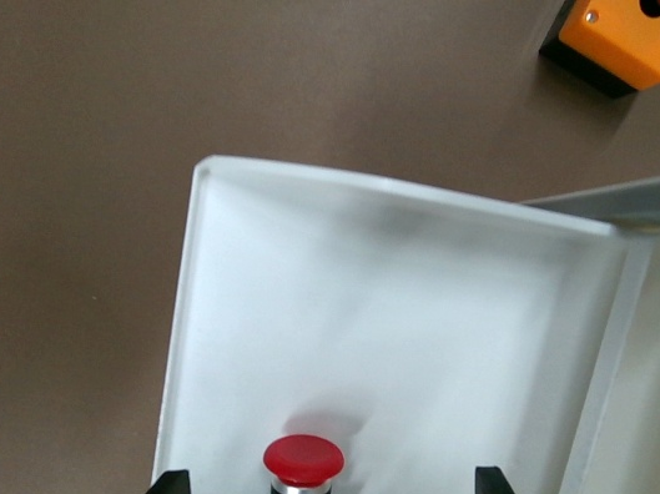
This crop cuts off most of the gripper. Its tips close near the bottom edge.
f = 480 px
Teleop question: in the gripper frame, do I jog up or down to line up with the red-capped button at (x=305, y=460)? Down.
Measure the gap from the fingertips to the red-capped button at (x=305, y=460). About 65 millimetres.
